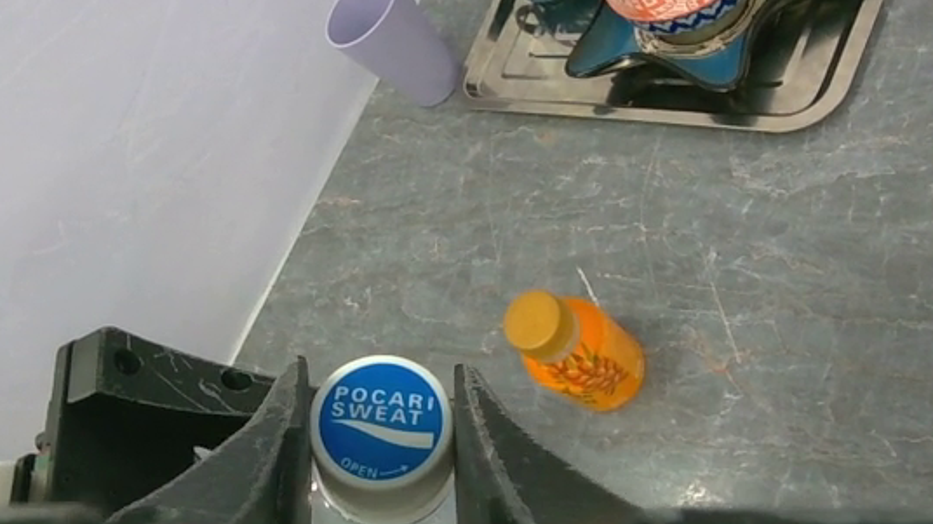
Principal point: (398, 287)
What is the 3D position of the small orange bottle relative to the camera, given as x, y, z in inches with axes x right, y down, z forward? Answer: 4.4, 1.6, 16.5
